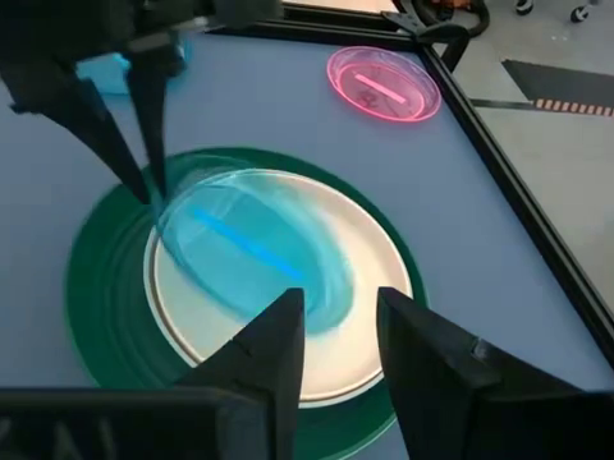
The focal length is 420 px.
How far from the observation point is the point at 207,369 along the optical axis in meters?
0.063

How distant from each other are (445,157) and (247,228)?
29.4cm

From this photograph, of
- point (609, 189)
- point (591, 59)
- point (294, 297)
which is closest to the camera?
point (294, 297)

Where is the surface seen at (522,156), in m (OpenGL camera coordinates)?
(1.079, 0.368, -2.093)

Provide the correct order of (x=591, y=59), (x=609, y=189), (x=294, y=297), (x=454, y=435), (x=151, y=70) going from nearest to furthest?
(x=454, y=435), (x=294, y=297), (x=151, y=70), (x=609, y=189), (x=591, y=59)

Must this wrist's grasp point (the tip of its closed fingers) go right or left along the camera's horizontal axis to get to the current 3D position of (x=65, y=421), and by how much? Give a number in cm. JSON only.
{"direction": "left", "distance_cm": 2.9}

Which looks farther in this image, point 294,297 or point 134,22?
point 134,22

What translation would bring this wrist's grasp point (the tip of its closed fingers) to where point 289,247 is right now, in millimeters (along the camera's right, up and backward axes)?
(-22, 6, -208)

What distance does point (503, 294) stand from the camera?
1.289 ft

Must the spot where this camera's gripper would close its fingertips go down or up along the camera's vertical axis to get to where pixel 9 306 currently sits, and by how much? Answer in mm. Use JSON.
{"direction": "down", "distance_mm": 33}

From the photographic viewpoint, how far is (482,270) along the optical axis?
405mm

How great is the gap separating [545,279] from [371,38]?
411 mm

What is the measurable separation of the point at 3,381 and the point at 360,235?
0.871ft

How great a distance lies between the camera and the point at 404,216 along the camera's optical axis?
422 mm

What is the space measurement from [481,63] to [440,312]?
2.646 m

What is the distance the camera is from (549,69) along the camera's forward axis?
2739 mm

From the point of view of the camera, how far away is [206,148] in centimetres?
34.1

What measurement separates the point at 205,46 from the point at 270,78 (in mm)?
96

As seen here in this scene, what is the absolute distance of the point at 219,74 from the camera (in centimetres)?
49.6

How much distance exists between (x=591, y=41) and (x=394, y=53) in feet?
11.475

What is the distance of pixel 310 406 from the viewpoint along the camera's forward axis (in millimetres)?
232

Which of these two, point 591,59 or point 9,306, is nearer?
point 9,306

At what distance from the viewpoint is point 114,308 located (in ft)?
0.826

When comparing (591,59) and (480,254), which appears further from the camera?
(591,59)

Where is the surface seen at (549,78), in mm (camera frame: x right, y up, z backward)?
(1542, 965, -2660)

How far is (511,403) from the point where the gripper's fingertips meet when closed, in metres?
0.060

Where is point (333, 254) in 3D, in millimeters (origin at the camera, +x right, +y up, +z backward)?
(20, -20, -327)
